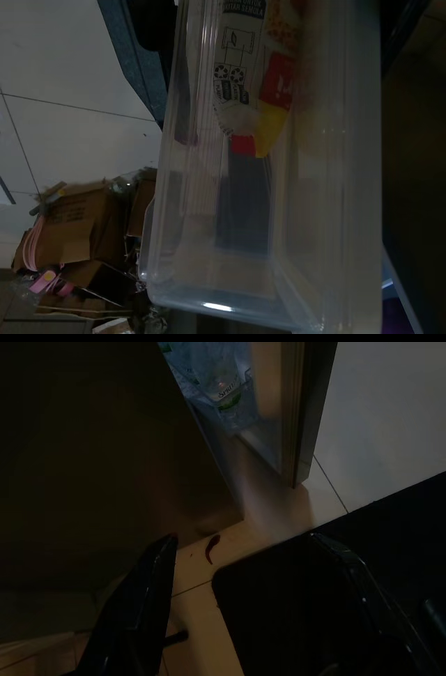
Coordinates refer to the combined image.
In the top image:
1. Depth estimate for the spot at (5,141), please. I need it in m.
around 0.989 meters
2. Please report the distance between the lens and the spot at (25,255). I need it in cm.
around 104.4 centimeters
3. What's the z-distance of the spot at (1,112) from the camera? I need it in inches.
around 35.9 inches
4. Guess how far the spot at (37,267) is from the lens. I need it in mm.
around 1019 millimeters
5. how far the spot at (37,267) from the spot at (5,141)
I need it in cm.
around 48.3 centimeters
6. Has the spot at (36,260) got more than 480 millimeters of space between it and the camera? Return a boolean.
true
